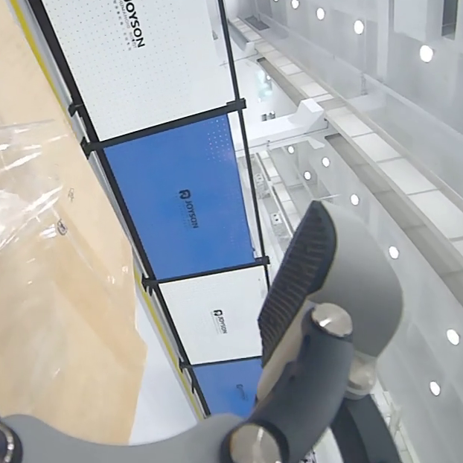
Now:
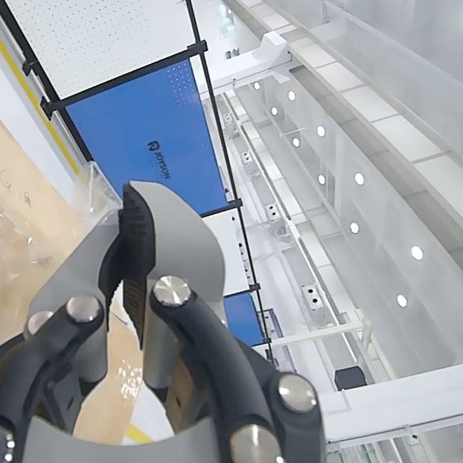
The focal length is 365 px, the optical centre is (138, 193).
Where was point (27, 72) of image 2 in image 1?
[72, 113]
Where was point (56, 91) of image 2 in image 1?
[97, 133]
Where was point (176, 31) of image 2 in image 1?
[216, 90]
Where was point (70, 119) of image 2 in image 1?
[106, 160]
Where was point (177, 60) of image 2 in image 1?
[216, 115]
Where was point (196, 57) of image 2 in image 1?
[234, 114]
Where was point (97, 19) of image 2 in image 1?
[142, 71]
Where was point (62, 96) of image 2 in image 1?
[101, 138]
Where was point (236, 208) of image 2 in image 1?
[262, 265]
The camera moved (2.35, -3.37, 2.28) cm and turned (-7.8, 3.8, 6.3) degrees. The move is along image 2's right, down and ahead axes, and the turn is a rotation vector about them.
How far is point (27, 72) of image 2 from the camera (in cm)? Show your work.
Match in image 1: (72, 113)
Lens distortion: small
With the camera's turn undone = (72, 113) rotated by (7.8, -3.8, -6.3) degrees = (32, 67)
Disparity in x = 32 − 27 = 5 px, too small to triangulate
Estimated depth ≈ 241.5 cm
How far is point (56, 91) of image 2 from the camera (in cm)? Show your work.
Match in image 1: (97, 133)
Lens distortion: small
With the camera's turn undone = (97, 133) rotated by (7.8, -3.8, -6.3) degrees = (61, 86)
Disparity in x = 61 − 56 = 5 px, too small to triangulate
Estimated depth ≈ 255.9 cm
